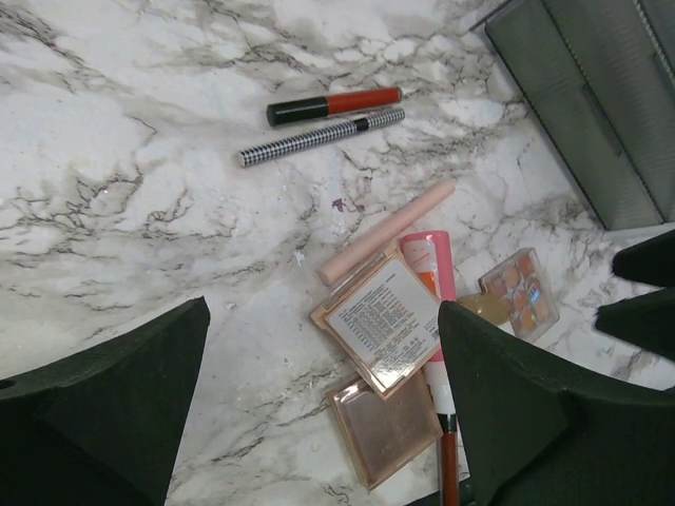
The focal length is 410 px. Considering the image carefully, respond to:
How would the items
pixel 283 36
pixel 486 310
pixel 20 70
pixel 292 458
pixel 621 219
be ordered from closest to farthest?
pixel 20 70 → pixel 292 458 → pixel 283 36 → pixel 486 310 → pixel 621 219

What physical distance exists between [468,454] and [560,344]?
0.31m

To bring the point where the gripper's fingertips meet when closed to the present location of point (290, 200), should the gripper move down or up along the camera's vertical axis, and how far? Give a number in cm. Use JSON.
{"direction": "up", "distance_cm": 5.5}

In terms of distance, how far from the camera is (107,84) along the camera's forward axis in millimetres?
216

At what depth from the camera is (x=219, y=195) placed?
0.24 metres

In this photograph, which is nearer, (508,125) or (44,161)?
(44,161)

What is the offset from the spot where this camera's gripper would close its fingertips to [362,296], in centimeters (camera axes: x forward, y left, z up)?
(10.6, -2.0, -0.5)

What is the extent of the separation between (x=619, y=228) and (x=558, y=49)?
0.19 metres

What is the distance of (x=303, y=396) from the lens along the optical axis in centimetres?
25.4

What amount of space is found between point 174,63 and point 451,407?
0.28 metres

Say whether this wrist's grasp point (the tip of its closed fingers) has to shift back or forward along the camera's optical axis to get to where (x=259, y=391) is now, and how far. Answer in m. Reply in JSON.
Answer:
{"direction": "forward", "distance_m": 0.092}

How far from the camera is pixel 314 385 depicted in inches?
10.15

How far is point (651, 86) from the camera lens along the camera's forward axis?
310 mm

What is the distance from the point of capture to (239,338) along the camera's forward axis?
0.781 feet

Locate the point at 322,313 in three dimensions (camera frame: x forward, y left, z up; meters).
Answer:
(0.251, 0.011, -0.034)

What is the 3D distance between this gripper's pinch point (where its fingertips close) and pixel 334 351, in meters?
0.12

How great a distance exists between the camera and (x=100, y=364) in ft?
0.29

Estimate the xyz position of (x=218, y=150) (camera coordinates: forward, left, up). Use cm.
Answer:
(24.2, 7.2, 6.3)

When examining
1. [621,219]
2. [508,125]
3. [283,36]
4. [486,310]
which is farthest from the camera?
[621,219]

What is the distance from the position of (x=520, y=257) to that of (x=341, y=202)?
6.81 inches

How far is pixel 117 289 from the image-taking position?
0.21m

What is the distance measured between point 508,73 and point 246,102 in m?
0.26

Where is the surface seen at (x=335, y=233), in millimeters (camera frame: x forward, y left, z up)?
(275, 3, 16)

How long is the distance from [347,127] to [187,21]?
0.11 m

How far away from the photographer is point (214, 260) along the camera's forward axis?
0.23 metres

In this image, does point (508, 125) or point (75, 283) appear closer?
point (75, 283)
